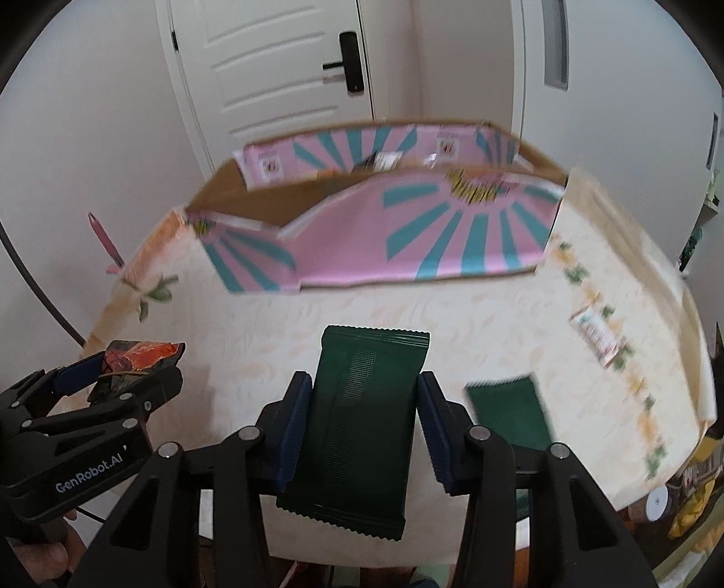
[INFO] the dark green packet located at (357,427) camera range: 10 cm
